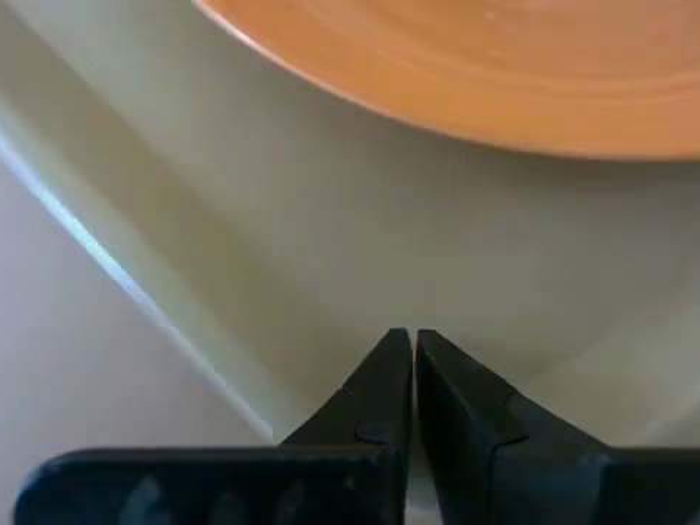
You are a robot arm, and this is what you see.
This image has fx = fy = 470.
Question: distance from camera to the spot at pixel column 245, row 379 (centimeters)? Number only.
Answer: 12.7

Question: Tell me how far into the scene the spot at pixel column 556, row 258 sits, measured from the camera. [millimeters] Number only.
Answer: 116

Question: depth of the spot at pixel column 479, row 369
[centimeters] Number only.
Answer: 8.1

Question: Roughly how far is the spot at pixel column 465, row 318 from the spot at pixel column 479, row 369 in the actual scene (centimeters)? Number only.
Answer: 3.8

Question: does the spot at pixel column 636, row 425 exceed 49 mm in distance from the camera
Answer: Yes

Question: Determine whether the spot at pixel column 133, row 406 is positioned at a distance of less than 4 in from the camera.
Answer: No

